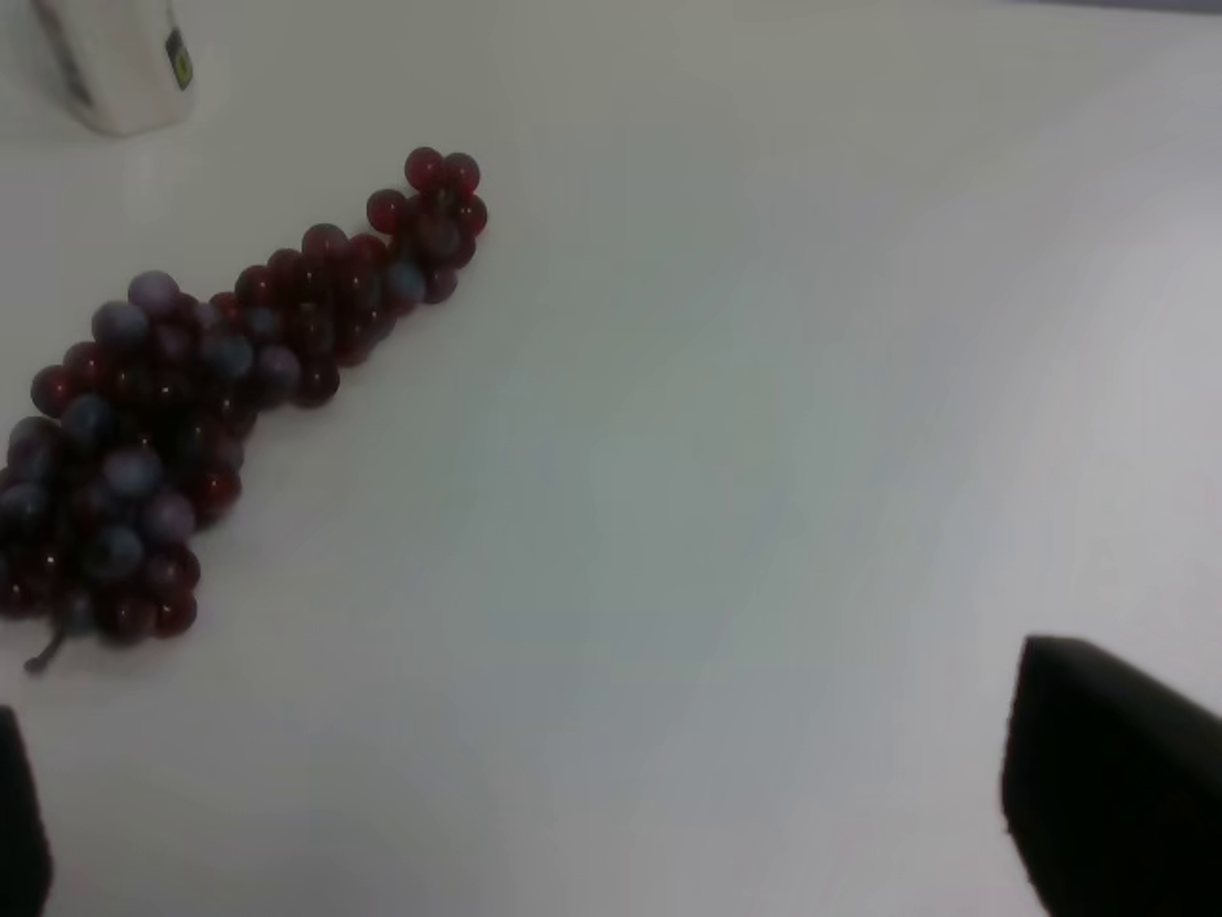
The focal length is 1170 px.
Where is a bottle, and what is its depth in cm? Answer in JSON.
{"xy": [113, 67], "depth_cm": 51.3}
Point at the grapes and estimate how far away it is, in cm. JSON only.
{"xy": [210, 402], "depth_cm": 40.6}
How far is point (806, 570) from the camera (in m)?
0.41
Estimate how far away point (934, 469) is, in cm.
44.0
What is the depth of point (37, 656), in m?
0.39
